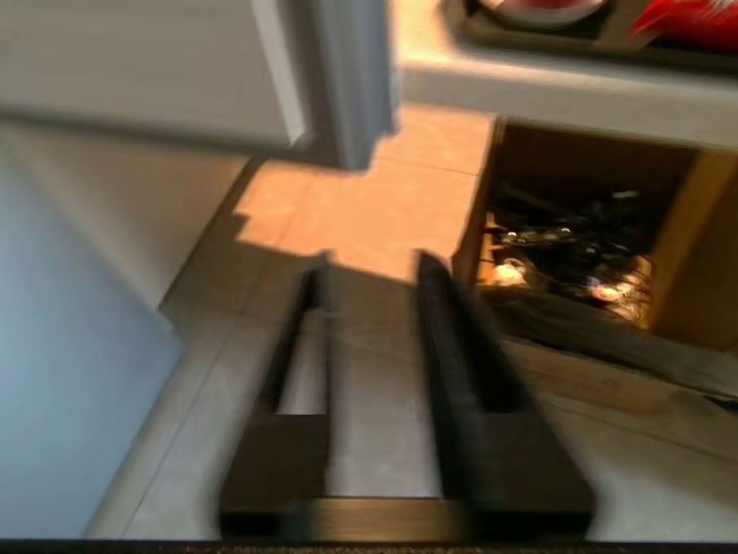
pixel 187,414 camera range - 1128 millimetres
lens-to-pixel 727,504 distance - 970 millimetres
pixel 610,227 depth (from camera) - 1231 millimetres
lens-to-pixel 714,130 distance - 360 millimetres
pixel 344,201 observed depth - 1423 millimetres
further back: pixel 399,225 or pixel 94,352 - Pixel 399,225
est. distance pixel 610,227 to pixel 727,504 - 610 millimetres
